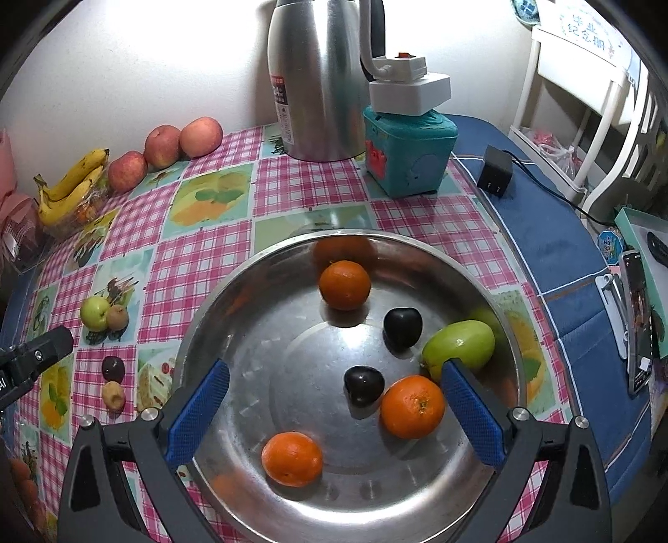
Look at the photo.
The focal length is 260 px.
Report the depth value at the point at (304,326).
Measured from the camera, the point at (304,326) is 7.6 in away.
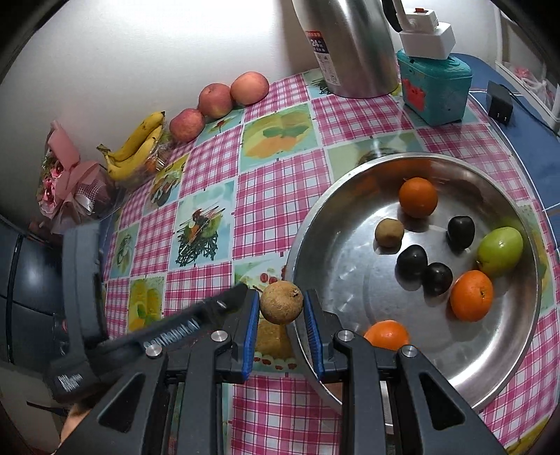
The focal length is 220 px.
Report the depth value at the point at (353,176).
Measured from the camera, the point at (353,176) is 7.0 in away.
